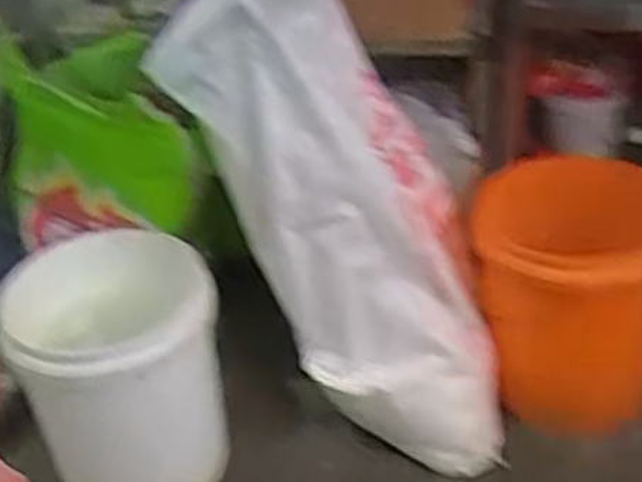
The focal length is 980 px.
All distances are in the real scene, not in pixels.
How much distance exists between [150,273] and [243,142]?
0.268 metres

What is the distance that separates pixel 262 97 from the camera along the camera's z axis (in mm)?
1285

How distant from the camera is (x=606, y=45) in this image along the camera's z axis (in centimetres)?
182.5

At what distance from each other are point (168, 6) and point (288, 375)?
0.610 metres

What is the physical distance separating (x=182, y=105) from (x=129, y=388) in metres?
0.426

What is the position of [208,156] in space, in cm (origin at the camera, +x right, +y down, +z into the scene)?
(-16.5, -12.3, 141.9)

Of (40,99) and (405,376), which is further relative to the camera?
(405,376)

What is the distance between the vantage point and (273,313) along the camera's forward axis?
153.0cm

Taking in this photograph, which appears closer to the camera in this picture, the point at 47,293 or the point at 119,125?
the point at 119,125

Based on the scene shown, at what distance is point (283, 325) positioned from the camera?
1.533 m

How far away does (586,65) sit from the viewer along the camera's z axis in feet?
6.226

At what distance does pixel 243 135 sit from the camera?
4.404 ft

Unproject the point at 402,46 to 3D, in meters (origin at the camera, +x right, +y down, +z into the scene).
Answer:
(0.123, -0.293, 1.467)

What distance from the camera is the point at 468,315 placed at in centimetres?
150.7

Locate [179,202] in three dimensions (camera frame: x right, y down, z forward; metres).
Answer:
(-0.214, -0.058, 1.468)

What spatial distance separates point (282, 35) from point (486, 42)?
33.7cm

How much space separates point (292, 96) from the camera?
1.300 m

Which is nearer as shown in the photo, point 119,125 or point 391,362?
point 119,125

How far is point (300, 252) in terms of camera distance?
4.625 feet

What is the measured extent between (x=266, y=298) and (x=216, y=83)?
38.3 cm

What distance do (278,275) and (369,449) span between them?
13.42 inches
